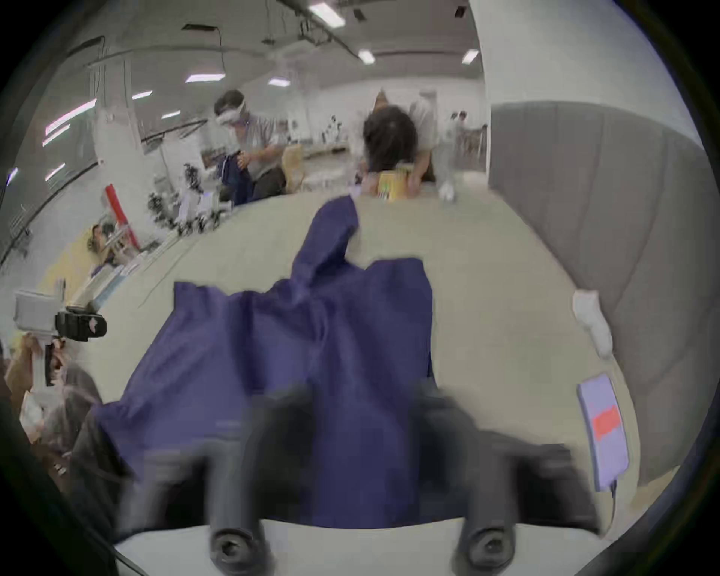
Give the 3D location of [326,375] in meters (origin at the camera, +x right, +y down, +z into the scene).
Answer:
(-0.040, 0.103, 0.238)

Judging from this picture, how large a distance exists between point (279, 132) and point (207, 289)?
1.405 meters

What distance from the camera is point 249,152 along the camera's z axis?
112.4 cm

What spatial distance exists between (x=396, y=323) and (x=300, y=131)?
10.531m

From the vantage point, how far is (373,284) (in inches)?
14.13

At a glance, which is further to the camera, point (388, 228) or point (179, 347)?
point (388, 228)

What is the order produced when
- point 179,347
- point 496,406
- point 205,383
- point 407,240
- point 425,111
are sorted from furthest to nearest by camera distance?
point 425,111
point 407,240
point 179,347
point 205,383
point 496,406

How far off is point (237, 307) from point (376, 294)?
9.56 inches

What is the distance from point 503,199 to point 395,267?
620mm

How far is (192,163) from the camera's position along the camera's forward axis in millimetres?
3635

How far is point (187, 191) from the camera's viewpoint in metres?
2.991

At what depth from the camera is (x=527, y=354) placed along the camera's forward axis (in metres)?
0.240

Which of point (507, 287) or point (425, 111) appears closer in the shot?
point (507, 287)

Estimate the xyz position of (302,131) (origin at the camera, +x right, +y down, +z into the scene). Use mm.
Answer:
(-2565, -6998, 7602)

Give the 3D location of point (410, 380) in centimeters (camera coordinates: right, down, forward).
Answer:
(6.0, 10.8, 23.4)

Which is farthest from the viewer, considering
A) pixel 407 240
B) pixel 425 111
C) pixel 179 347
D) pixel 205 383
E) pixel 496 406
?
pixel 425 111

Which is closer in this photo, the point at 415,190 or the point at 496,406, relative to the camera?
the point at 496,406

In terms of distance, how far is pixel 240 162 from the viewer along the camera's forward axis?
105.9 centimetres

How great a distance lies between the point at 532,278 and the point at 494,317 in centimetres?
16.2

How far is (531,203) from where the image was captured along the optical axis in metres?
0.452

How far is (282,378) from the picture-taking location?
25.8 centimetres

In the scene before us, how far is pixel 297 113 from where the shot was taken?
22.968ft

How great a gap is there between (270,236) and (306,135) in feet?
32.701
